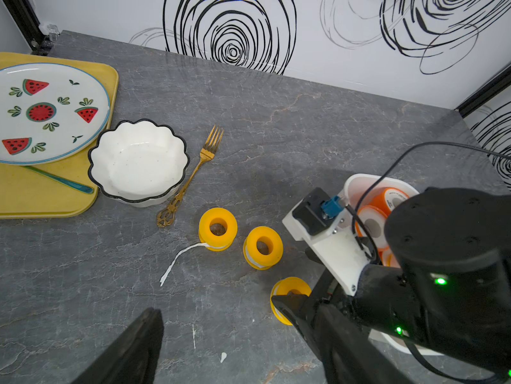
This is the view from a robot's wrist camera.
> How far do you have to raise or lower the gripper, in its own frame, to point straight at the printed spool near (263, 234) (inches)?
4.5 down
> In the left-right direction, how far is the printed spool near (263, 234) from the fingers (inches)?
1.5 to the right
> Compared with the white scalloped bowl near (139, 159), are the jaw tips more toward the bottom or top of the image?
Bottom
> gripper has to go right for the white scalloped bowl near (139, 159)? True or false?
False
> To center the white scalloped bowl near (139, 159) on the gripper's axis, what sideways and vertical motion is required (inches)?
6.6 to the left / 1.0 down
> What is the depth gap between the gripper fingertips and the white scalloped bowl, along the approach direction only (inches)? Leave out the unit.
11.2
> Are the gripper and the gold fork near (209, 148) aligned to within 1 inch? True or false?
False
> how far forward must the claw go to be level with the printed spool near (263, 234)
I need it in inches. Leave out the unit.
8.2
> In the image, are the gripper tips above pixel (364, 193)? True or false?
False
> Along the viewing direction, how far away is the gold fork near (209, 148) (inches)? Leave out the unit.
16.1
